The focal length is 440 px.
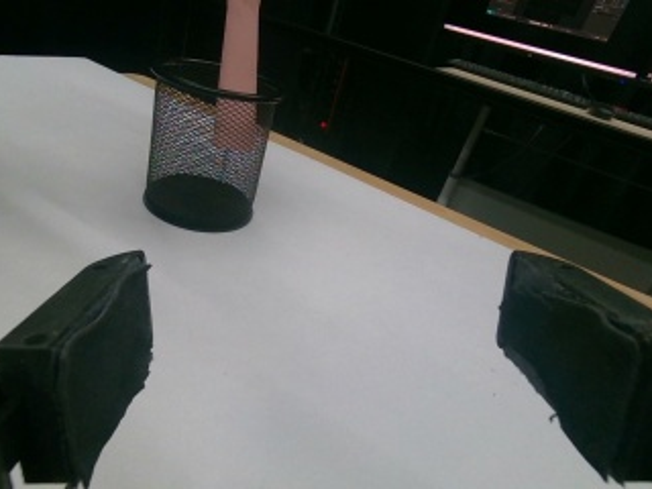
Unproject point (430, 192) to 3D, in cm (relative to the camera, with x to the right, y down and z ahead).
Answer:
(41.2, -20.7, 180.1)

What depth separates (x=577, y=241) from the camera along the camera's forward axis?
162.9 centimetres

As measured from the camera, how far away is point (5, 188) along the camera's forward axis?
279 millimetres

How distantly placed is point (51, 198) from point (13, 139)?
0.106 meters

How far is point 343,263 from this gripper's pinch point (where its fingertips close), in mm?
211

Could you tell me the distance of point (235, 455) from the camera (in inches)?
6.71

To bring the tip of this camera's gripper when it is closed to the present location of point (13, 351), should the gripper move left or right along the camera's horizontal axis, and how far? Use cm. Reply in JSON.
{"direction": "left", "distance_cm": 4.1}

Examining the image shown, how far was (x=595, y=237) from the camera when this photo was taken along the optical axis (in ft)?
5.257

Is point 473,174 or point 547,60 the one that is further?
point 473,174

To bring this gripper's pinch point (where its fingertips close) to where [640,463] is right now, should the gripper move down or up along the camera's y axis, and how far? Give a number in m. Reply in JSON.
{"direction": "down", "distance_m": 0.026}

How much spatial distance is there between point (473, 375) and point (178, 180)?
0.712 feet

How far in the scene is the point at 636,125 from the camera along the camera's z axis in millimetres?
1290

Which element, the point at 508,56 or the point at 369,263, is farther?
the point at 508,56

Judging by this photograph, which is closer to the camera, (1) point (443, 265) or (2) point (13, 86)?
(1) point (443, 265)

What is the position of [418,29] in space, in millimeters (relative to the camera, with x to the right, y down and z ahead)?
(305, -715, 1497)

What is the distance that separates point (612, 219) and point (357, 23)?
1.158 meters

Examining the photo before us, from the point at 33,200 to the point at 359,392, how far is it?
0.240m

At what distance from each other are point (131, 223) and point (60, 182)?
7.3 cm

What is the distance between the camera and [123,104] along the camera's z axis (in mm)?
497

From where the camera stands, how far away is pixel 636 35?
4.468 feet

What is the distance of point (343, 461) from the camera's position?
7.21 inches

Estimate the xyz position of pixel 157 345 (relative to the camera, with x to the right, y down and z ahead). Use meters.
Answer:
(-0.080, 0.048, 0.205)

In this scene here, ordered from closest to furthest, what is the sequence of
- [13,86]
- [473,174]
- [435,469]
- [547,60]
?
[435,469]
[13,86]
[547,60]
[473,174]

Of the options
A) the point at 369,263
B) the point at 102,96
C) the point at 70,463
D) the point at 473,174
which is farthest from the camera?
the point at 473,174

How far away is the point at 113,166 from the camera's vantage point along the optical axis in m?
0.353

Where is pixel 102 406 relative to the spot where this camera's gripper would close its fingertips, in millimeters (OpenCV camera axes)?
(-35, 20, -44)

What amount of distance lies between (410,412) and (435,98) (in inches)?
64.82
